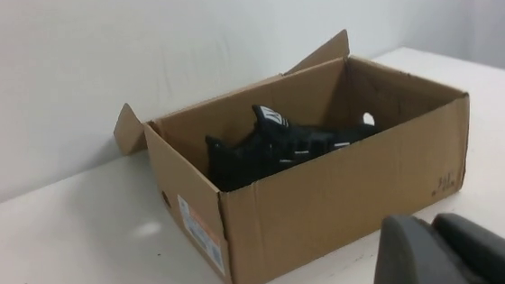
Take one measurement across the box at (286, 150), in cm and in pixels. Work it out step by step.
Physical span ≈ 35.5 cm
Endpoints: (167, 206), (434, 82)
Span in the image = sqrt((434 - 167)^2 + (206 - 82)^2) = 294 px
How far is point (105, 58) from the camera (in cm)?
83.0
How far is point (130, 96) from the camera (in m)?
0.874
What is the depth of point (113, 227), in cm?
71.0
